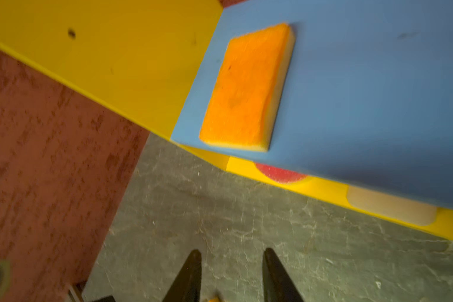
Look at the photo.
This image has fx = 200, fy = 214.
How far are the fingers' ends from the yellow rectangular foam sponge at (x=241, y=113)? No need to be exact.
12 cm
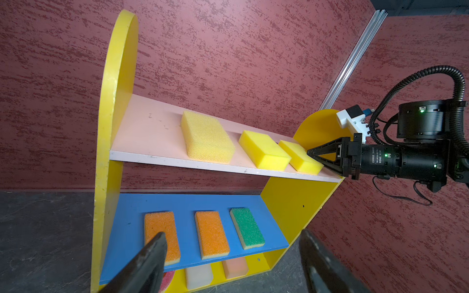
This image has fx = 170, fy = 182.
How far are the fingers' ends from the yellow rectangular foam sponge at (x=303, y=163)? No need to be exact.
29 cm
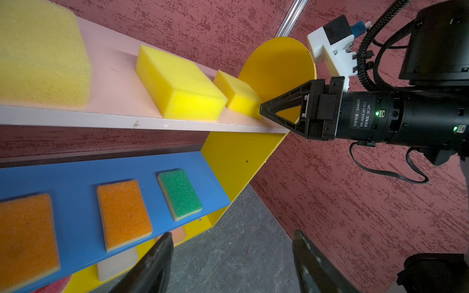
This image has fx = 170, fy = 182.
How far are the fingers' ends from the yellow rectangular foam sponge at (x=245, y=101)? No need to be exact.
20 cm
